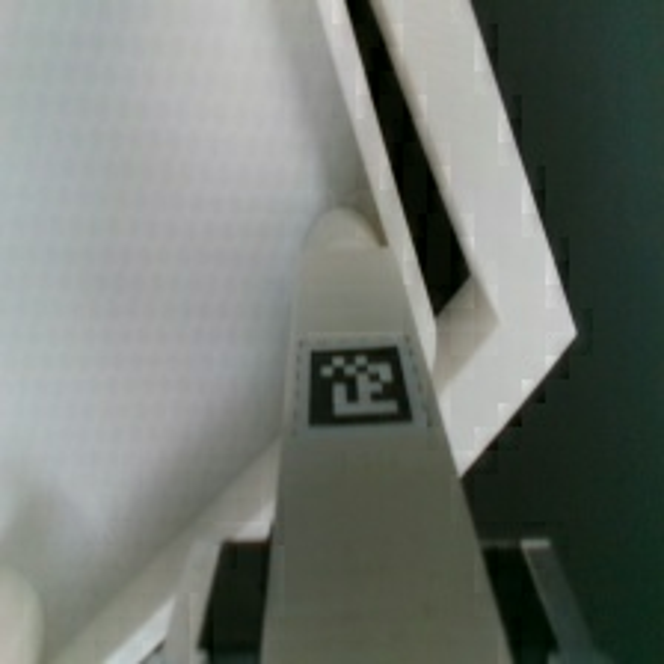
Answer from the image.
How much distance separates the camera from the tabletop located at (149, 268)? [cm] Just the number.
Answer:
17.2
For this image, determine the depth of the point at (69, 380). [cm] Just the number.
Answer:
17.7
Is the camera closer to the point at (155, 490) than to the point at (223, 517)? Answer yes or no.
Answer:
no
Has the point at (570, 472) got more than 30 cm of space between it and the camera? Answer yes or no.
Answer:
no
